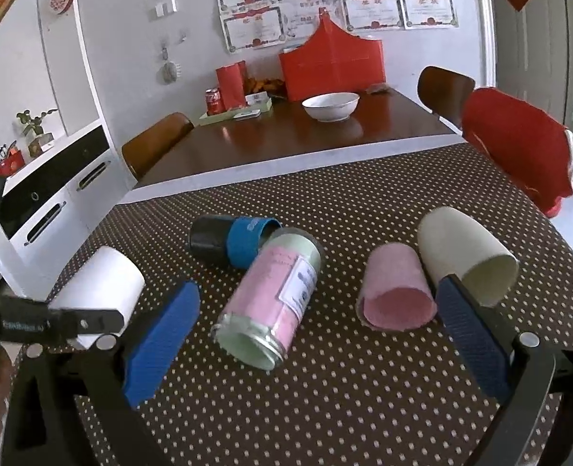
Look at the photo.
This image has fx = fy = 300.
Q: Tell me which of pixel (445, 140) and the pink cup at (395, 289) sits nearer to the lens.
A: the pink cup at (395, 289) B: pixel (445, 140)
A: A
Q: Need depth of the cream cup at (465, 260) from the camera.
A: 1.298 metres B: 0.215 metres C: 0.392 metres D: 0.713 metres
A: B
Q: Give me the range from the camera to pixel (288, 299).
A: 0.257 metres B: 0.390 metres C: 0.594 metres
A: A
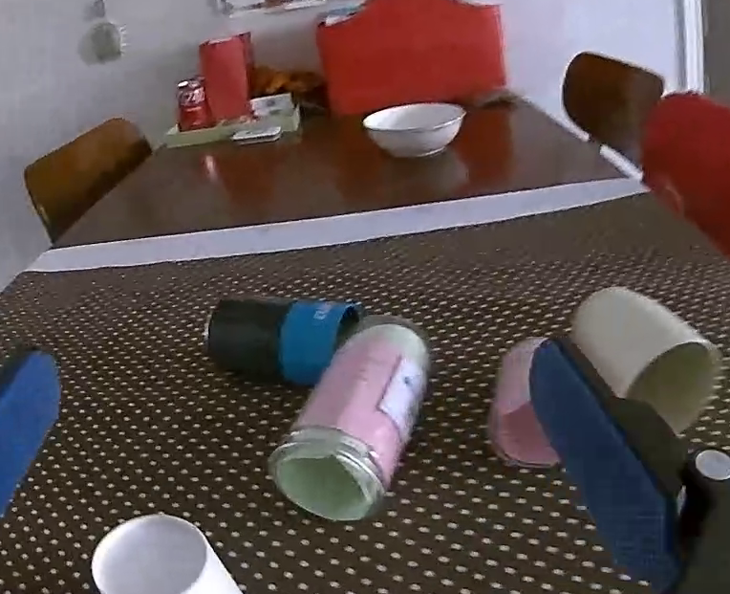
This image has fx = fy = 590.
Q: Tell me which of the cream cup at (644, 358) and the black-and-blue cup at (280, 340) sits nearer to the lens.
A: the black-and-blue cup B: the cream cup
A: B
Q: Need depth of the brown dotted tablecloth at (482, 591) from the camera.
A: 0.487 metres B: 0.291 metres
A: B
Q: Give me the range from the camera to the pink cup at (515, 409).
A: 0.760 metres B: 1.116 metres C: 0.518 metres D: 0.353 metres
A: D
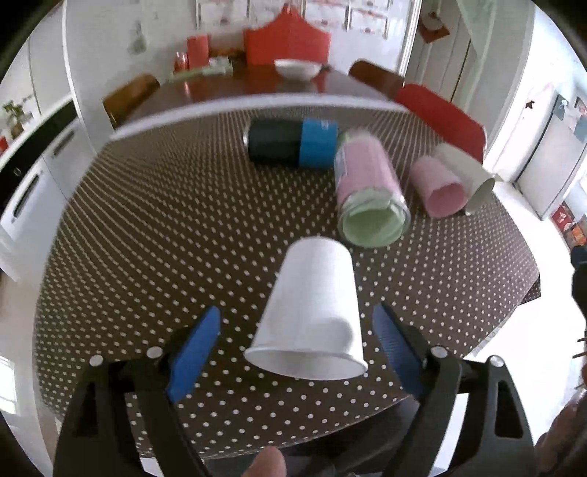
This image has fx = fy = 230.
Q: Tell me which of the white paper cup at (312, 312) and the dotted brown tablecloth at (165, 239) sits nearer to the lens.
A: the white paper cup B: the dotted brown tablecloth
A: A
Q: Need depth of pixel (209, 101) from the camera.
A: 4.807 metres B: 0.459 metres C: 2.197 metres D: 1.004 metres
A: B
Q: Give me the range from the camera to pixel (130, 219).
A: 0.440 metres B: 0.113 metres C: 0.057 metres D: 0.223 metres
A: D
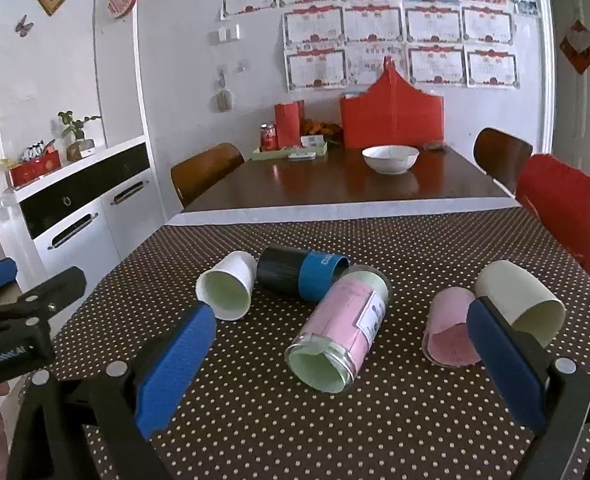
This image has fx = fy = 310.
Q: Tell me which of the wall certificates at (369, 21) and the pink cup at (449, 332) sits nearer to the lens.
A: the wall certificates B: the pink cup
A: B
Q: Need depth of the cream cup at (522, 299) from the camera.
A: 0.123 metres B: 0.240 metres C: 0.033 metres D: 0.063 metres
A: B
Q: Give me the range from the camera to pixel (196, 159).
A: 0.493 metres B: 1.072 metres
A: B
